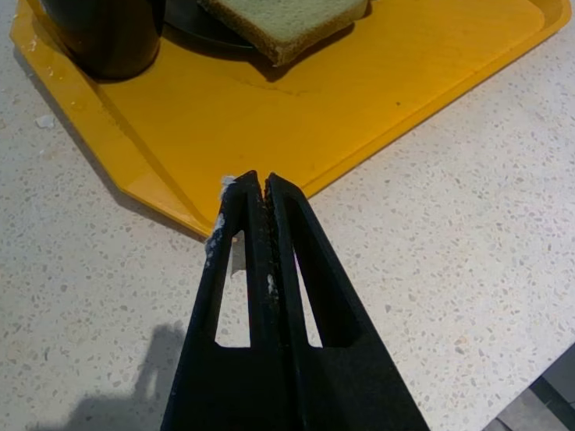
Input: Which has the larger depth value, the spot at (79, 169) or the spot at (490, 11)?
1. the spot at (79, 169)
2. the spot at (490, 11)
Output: 2
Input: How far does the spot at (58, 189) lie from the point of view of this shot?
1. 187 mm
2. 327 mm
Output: 2
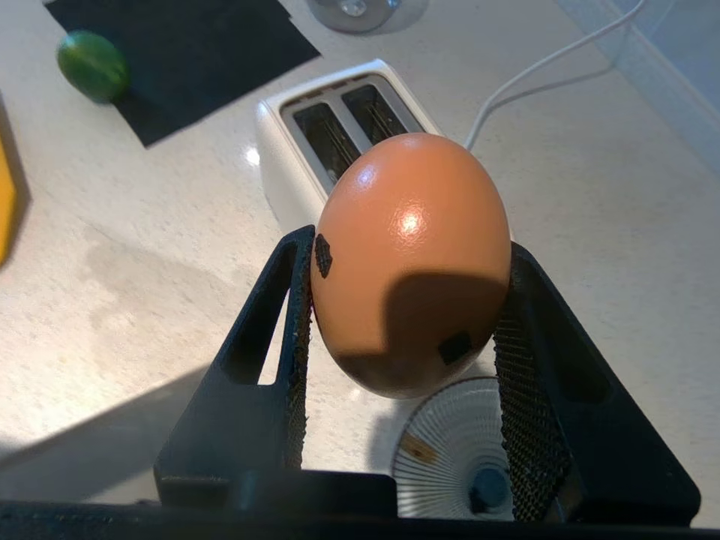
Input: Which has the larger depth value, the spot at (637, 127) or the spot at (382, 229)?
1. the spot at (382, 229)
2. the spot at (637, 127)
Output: 2
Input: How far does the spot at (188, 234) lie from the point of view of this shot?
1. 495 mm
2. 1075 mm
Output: 1
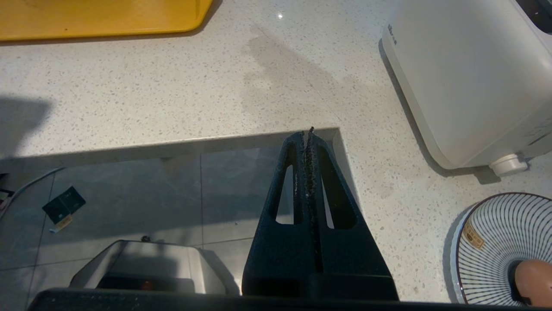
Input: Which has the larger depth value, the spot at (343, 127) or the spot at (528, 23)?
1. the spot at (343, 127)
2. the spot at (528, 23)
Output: 1
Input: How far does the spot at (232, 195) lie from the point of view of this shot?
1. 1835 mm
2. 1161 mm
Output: 2
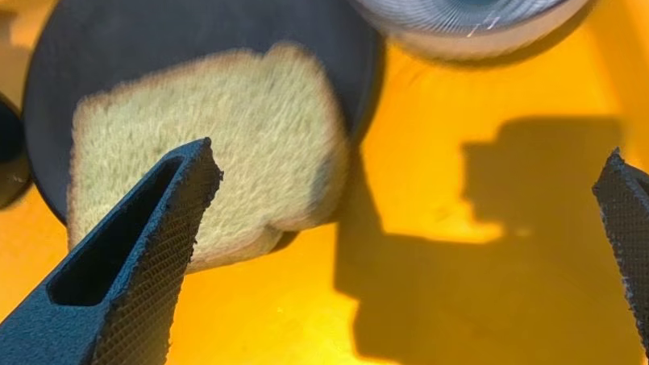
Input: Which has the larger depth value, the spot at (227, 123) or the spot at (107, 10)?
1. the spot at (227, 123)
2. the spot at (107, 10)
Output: 2
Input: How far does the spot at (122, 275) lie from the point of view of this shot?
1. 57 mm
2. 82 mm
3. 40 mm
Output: 2
